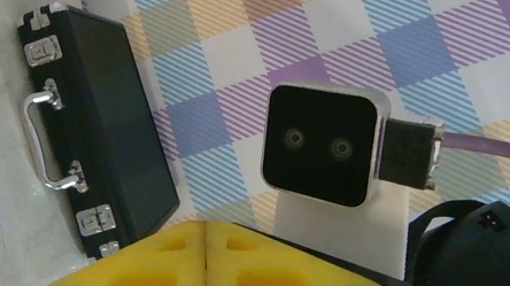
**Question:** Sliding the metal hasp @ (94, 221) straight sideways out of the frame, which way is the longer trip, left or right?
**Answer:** right

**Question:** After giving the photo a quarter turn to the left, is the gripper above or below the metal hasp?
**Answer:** above

